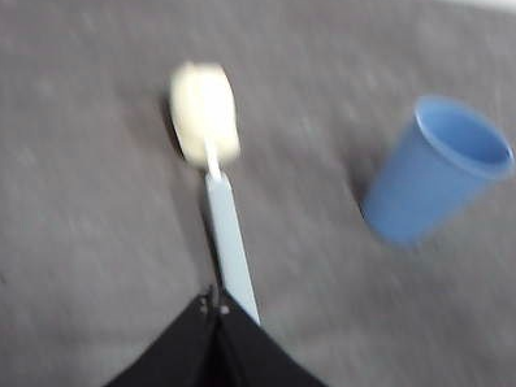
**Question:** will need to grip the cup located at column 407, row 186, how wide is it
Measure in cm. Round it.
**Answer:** Probably around 7 cm.

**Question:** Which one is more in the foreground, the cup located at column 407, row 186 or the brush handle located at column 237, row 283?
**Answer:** The brush handle is the nearer one.

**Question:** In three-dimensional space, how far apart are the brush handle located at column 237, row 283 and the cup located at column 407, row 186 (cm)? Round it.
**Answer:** I'd say 16 cm.

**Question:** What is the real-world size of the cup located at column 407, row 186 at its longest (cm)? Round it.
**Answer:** It comes to about 12 cm.

